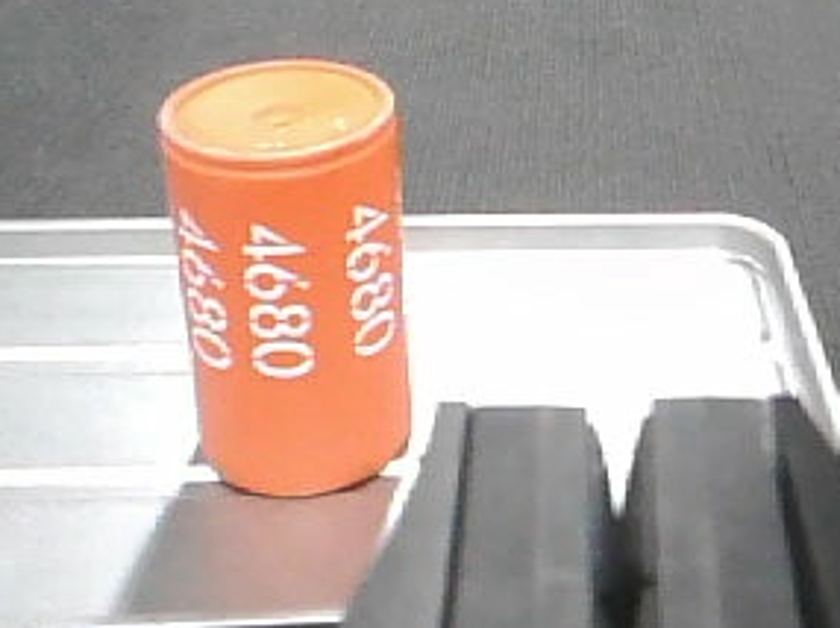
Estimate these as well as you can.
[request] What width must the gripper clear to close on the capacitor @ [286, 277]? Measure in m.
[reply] 0.044
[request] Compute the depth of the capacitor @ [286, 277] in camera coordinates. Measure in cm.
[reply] 28.0
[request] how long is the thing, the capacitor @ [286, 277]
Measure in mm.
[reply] 91
